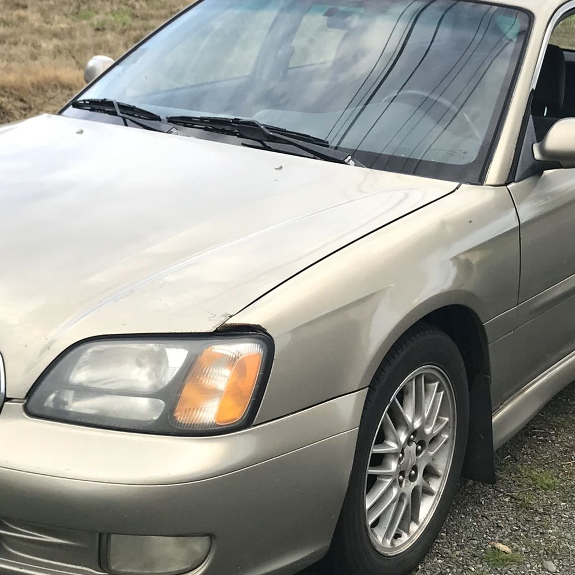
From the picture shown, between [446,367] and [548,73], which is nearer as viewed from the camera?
[446,367]

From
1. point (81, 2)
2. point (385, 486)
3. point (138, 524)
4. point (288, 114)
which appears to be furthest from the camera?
point (81, 2)

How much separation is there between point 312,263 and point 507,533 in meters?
1.29

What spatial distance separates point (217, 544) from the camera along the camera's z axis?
2475 millimetres

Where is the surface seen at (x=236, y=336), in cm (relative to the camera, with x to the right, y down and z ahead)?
(-11, 11, 249)

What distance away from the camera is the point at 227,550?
2497 mm

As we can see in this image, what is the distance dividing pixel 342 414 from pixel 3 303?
2.73 ft

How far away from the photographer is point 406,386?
299 cm

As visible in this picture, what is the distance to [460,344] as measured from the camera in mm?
3305

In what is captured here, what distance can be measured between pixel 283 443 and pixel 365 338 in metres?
0.35

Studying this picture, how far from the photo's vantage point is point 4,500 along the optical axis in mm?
2357

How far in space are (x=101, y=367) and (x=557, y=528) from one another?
5.76 ft

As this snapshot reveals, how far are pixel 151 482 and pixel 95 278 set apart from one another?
53 centimetres

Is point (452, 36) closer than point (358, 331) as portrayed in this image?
No

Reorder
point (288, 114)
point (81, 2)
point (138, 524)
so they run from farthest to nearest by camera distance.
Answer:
point (81, 2) > point (288, 114) > point (138, 524)

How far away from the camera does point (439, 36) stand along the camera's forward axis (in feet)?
12.2

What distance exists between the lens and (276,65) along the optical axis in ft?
12.7

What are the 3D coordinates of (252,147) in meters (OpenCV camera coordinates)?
(-0.11, -0.44, 3.46)

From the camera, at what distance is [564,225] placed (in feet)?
11.9

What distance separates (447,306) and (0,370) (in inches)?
50.4

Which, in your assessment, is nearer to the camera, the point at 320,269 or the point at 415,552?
the point at 320,269

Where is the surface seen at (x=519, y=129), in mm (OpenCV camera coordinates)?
(728, -497, 3483)

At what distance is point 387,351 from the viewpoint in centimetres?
279
